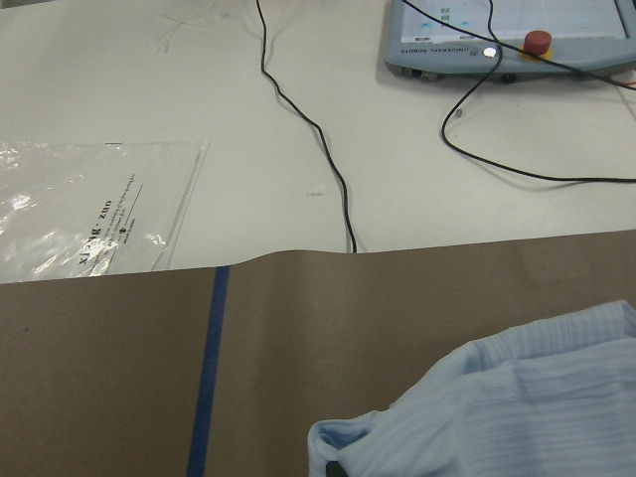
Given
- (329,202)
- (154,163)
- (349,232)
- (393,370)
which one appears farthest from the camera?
(154,163)

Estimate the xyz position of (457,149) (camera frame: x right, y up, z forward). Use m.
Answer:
(0.153, 0.101, 0.508)

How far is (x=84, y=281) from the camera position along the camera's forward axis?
0.333 m

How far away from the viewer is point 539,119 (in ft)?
1.710

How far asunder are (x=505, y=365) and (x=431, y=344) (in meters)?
0.053

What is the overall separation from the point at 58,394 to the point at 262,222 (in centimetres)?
25.0

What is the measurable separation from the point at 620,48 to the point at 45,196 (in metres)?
0.686

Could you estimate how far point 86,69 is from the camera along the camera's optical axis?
0.698 metres

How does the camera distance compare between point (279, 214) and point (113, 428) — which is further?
point (279, 214)

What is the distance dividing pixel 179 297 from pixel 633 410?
266 mm

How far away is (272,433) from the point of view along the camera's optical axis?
0.255 metres

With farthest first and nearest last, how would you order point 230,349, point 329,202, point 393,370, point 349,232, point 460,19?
point 460,19 > point 329,202 > point 349,232 > point 230,349 > point 393,370

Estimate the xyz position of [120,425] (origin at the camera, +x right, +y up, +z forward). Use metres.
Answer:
(-0.115, -0.108, 0.269)

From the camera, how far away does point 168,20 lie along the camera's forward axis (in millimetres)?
756

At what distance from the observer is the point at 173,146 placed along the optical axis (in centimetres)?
56.8

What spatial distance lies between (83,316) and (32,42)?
67.6cm

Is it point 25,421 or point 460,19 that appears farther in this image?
point 460,19

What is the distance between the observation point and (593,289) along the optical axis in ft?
0.922

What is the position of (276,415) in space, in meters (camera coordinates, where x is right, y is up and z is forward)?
(-0.023, -0.098, 0.260)

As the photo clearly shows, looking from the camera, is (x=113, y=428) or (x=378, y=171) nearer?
(x=113, y=428)

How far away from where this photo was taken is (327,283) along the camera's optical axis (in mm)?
305

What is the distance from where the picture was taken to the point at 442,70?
0.552 m

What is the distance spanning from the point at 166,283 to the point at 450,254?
196 mm
